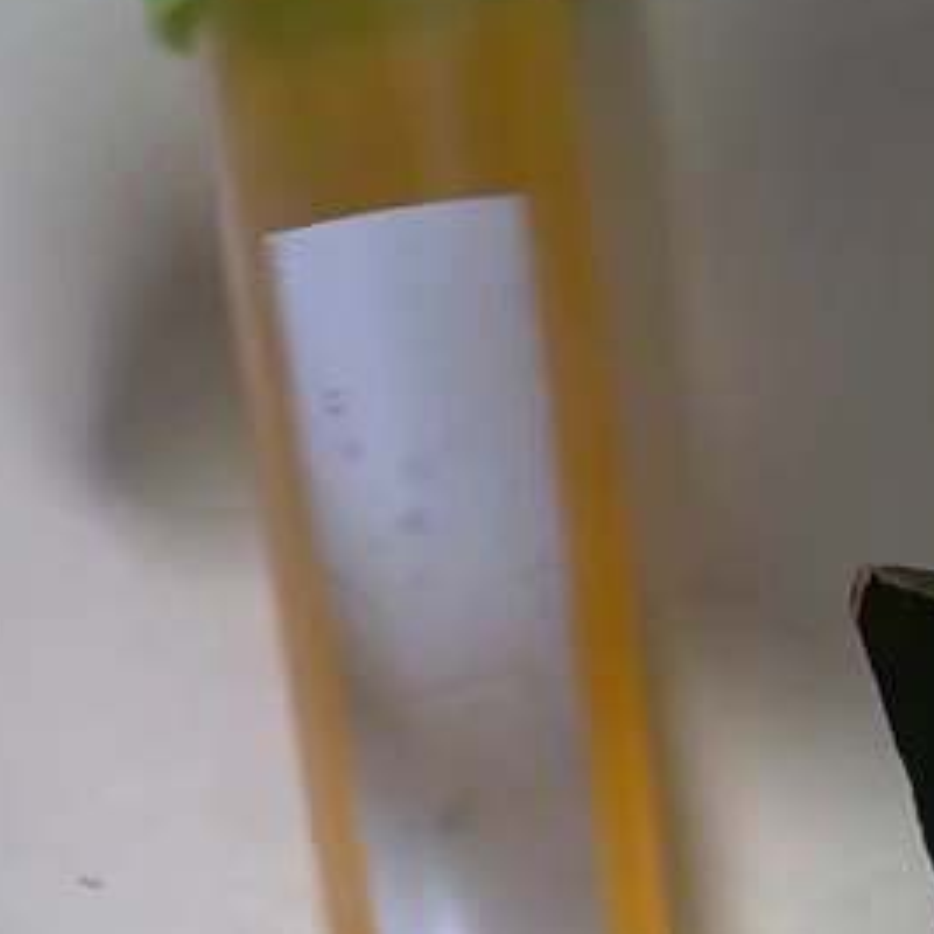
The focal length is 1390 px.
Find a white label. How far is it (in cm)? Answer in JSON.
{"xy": [407, 302], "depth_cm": 9.6}
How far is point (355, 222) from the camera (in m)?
0.10
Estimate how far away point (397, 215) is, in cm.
9.5
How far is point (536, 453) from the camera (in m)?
0.10
